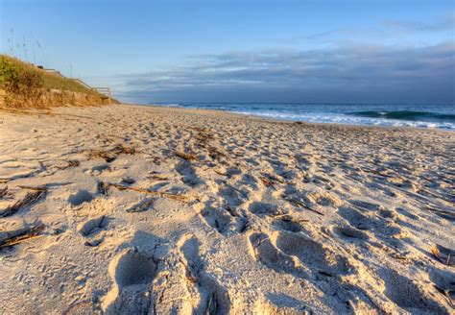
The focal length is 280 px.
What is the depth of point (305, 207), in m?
2.639
